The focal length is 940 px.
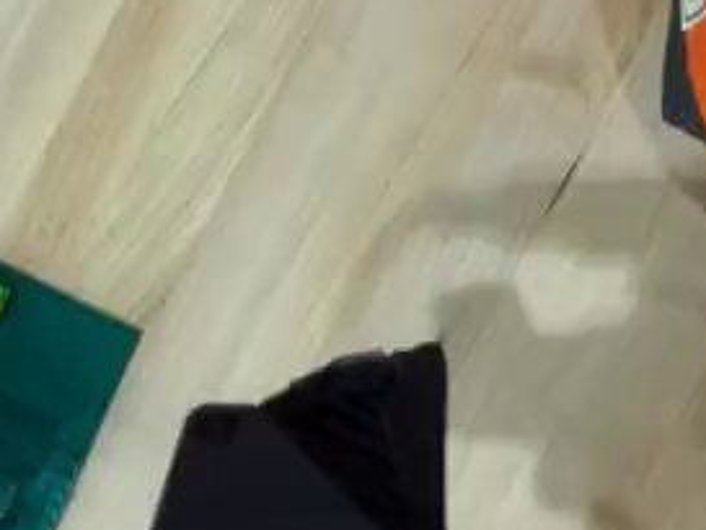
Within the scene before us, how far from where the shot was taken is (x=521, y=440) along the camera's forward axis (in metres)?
0.40

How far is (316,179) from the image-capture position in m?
0.43

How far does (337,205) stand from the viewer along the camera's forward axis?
431 millimetres

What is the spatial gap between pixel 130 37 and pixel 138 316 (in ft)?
0.44

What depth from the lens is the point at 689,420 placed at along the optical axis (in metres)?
0.38

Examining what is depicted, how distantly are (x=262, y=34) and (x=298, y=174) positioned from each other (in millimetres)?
68

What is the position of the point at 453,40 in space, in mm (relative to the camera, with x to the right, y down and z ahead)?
(45, -100, 421)

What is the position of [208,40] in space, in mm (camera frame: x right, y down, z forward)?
(-67, -105, 454)

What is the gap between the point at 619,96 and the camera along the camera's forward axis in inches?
15.70

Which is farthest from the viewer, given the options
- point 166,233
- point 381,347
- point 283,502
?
point 166,233

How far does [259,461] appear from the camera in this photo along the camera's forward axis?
153 millimetres

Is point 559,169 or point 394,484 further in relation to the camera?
point 559,169

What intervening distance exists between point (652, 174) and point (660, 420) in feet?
0.34

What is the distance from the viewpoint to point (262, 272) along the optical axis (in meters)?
0.44

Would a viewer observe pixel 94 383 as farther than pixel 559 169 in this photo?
Yes

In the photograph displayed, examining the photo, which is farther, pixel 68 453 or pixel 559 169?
pixel 68 453

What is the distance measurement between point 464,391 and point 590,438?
58 mm

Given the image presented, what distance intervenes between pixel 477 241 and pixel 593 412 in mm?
89

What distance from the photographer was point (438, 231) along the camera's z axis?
0.42 meters

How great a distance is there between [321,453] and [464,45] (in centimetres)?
29.5

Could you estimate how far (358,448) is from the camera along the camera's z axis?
16.6 centimetres

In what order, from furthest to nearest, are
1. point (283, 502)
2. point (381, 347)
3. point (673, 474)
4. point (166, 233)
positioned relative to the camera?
point (166, 233)
point (381, 347)
point (673, 474)
point (283, 502)

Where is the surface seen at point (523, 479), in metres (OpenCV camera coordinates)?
(0.074, 0.092, 0.398)
